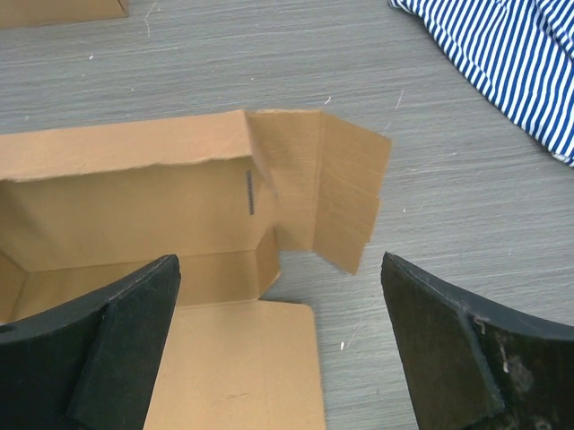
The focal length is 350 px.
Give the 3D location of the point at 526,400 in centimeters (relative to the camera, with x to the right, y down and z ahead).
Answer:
(4.4, 3.3, 6.3)

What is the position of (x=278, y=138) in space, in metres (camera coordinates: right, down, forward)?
(-0.003, -0.061, 0.266)

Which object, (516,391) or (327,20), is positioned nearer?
(516,391)

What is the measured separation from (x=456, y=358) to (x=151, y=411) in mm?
380

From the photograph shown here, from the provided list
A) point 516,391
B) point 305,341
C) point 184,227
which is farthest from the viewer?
point 305,341

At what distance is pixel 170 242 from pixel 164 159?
0.174m

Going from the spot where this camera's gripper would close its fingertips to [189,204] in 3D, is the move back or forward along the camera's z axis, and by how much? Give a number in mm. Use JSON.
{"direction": "forward", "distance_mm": 178}

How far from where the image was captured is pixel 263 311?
1.293 feet

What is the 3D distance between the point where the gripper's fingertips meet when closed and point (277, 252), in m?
0.249

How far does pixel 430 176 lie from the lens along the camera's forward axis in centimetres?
42.7

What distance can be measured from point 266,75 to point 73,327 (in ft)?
1.419

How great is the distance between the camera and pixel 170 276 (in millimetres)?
142

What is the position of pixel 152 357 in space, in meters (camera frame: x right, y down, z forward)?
(-0.045, 0.048, 0.121)

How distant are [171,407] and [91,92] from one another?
393 millimetres

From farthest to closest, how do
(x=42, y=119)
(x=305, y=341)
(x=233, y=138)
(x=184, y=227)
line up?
(x=42, y=119) > (x=305, y=341) > (x=184, y=227) > (x=233, y=138)

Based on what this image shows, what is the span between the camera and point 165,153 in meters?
0.225

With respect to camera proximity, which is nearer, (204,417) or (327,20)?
(204,417)

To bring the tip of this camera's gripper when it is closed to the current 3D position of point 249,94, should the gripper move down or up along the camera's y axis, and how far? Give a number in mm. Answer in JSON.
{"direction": "up", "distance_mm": 177}

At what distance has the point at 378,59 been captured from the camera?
1.509 ft

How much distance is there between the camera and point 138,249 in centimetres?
38.0

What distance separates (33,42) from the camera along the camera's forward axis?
1.518 feet

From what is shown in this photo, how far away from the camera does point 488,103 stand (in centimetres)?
44.7

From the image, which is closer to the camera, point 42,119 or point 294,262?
point 294,262

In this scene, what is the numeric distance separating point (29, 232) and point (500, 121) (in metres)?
0.547

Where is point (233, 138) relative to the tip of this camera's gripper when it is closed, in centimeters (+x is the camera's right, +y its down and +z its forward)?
(-2.9, -7.0, 7.9)

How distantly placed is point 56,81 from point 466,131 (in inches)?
20.79

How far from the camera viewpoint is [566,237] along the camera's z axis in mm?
412
